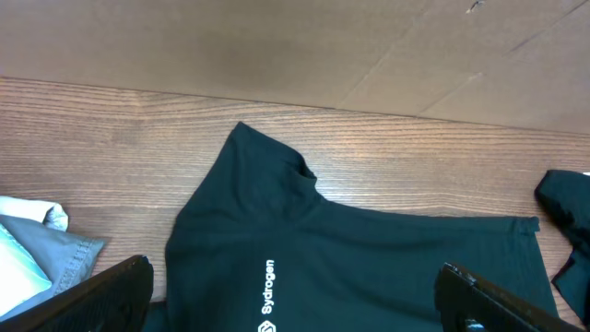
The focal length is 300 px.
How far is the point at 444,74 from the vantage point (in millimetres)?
378

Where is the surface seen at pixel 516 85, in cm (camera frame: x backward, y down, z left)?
(-40.5, -11.2, -30.1)

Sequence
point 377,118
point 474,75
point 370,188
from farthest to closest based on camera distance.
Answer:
1. point 377,118
2. point 370,188
3. point 474,75

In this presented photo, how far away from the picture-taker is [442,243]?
454 millimetres

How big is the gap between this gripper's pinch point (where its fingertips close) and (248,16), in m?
0.258

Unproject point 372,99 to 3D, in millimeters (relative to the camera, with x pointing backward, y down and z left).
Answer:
(-448, -101, -114)

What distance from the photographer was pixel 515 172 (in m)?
0.528

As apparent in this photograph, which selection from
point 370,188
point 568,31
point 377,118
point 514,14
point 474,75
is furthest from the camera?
point 377,118

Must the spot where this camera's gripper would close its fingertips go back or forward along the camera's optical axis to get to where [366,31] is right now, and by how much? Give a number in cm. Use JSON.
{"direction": "forward", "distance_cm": 20.6}

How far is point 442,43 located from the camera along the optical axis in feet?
1.044

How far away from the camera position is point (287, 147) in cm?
44.2

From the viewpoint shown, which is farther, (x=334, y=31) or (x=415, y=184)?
(x=415, y=184)

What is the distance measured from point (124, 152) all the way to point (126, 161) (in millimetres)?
13

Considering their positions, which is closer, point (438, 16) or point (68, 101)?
point (438, 16)

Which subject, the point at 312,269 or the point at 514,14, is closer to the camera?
the point at 514,14

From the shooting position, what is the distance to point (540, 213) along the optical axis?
1.686 feet

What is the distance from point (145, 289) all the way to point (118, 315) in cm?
1.2

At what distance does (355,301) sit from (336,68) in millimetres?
305

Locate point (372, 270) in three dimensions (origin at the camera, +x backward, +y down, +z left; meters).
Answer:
(-0.420, 0.146, -0.107)

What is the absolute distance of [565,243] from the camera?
0.505 meters

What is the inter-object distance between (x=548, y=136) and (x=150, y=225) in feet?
2.331

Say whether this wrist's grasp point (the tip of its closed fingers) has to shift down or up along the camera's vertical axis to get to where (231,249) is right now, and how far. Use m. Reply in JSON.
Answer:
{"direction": "down", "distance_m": 0.073}

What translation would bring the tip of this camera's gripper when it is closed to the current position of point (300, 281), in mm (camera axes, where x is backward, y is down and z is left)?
(-299, 118, -7)

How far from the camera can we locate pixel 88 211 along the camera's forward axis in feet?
1.193

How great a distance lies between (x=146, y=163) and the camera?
39.5 centimetres

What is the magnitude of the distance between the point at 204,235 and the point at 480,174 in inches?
18.04

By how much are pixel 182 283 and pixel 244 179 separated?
0.150 meters
